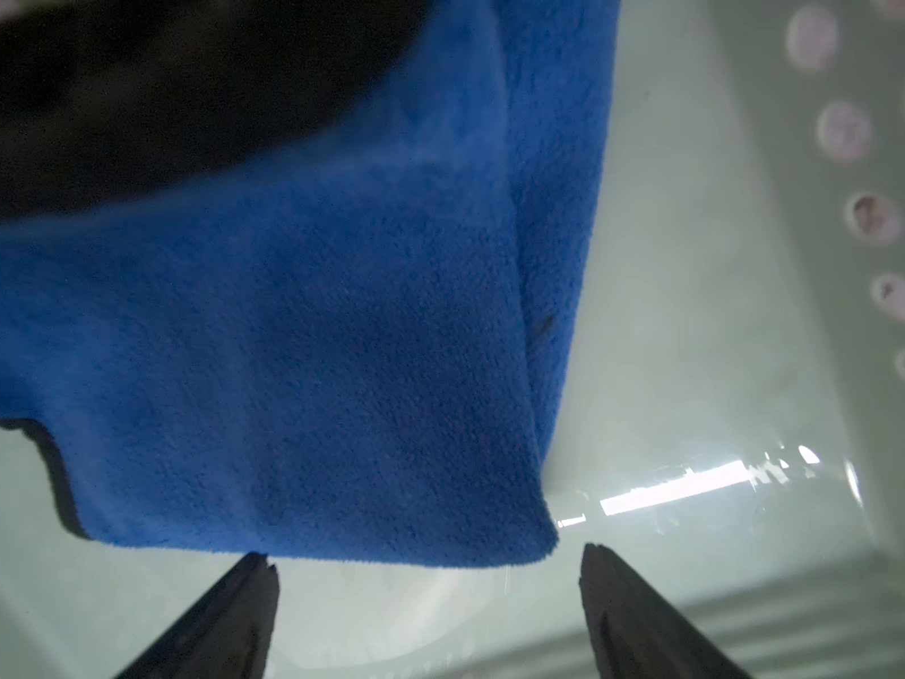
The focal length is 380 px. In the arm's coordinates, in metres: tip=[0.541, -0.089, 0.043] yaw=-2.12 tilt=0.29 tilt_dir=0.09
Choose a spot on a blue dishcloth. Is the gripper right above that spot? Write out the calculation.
Blue dishcloth: pixel (304, 352)
Spot straight below the gripper: (430, 562)
Error right in the image ≈ -0.035 m
Error up in the image ≈ 0.047 m
Image right, in the arm's axes = (cos(yaw), sin(yaw)) = (cos(-2.12), sin(-2.12)) = (-0.522, -0.853)
Image up, in the arm's axes = (-sin(yaw), cos(yaw)) = (0.853, -0.522)
Move = error right × image right + error up × image up = -0.035 × (-0.522, -0.853) + 0.047 × (0.853, -0.522) = (0.058, 0.005) m
Goal = tip + move = (0.541, -0.089) + (0.058, 0.005) = (0.599, -0.084) m
Length of the move = √(0.058² + 0.005²) = 0.058 m
Lined up (within 0.02 m)? 0.058 ≥ 0.02, so no
